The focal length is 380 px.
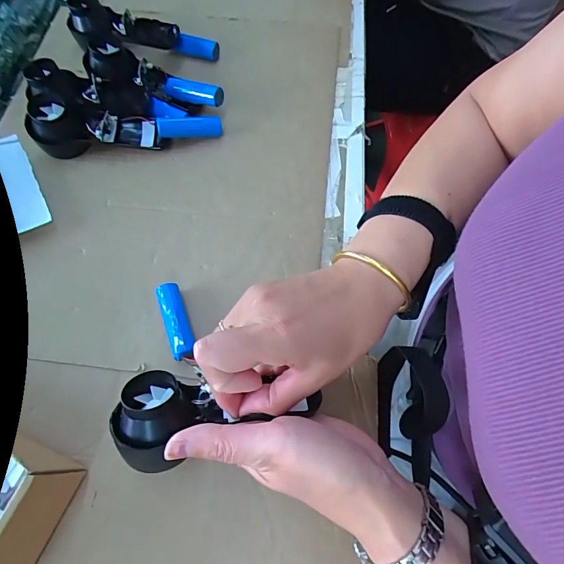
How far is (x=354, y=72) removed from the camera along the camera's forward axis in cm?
50.0

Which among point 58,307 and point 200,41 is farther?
point 200,41

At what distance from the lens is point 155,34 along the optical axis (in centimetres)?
49.5

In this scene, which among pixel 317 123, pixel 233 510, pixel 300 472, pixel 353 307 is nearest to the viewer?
pixel 300 472

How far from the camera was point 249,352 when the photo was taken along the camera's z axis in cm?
20.6

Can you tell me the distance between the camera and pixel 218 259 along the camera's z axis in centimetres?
38.8

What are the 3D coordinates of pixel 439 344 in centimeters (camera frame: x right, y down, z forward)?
(13.4, 5.3, 32.1)

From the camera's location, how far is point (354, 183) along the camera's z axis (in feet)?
1.386

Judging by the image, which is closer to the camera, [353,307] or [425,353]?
[353,307]

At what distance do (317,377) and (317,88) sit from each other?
1.364 ft

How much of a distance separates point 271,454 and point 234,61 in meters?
0.495

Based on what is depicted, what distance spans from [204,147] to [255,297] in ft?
0.941

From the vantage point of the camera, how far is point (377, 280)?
25.4cm

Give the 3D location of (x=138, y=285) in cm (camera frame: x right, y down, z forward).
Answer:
(-14.4, 0.4, 37.8)

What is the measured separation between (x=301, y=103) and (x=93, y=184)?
0.278m

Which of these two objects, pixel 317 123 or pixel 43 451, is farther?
pixel 317 123

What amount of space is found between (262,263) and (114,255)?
155mm

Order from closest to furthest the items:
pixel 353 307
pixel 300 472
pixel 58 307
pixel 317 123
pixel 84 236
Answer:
pixel 300 472, pixel 353 307, pixel 58 307, pixel 84 236, pixel 317 123

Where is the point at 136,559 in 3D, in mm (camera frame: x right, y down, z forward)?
(-111, 211, 286)

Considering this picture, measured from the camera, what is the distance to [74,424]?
0.325m

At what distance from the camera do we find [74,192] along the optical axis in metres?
0.427

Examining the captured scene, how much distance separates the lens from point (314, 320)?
0.218 meters

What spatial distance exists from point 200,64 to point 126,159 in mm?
180
